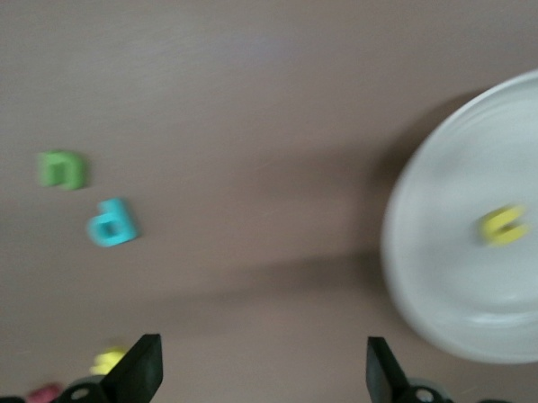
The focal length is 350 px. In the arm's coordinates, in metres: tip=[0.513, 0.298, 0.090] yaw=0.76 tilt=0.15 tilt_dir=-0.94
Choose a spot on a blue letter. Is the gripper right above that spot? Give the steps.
Blue letter: at (112, 228)
Spot straight below the gripper: (276, 263)
Error right in the picture ~ -0.115 m
Error up in the picture ~ 0.030 m
Picture right, in the arm's axes = (cos(yaw), sin(yaw)) = (cos(0.76), sin(0.76)) = (0.725, 0.689)
Picture up, in the arm's axes = (-sin(yaw), cos(yaw)) = (-0.689, 0.725)
Move = error right * picture right + error up * picture up = -0.115 * (0.725, 0.689) + 0.030 * (-0.689, 0.725) = (-0.104, -0.057) m
Target = tip + move = (0.513, 0.298) + (-0.104, -0.057) = (0.409, 0.241) m
Length of the move = sqrt((-0.104)**2 + (-0.057)**2) = 0.119 m
Lined up (within 0.02 m)? 0.119 >= 0.02, so no
